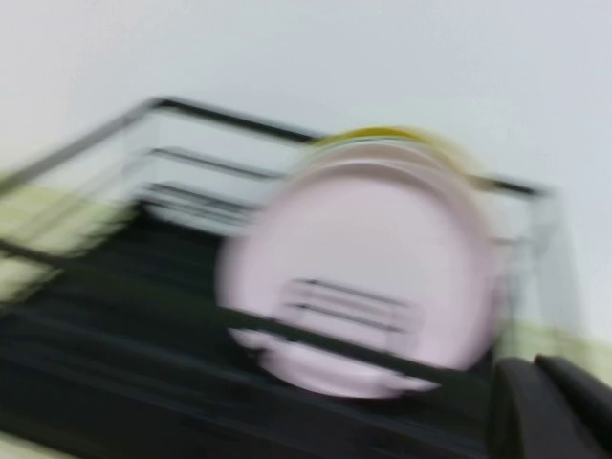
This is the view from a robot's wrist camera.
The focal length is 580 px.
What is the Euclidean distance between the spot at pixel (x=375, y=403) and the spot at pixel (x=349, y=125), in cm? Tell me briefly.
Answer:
Around 25.0 centimetres.
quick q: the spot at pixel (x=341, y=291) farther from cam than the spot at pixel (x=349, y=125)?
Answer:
no
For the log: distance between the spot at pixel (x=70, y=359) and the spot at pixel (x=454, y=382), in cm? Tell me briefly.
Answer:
The distance is about 26.1 centimetres.
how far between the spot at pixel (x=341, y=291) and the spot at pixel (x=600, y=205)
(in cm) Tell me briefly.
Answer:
The distance is about 25.2 centimetres.
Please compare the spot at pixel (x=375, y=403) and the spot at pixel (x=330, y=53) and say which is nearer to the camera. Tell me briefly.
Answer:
Going with the spot at pixel (x=375, y=403).
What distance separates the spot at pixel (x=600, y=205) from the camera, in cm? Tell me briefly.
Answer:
It's about 51.5 centimetres away.
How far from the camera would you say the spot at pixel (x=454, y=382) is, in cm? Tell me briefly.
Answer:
I'd estimate 30.2 centimetres.
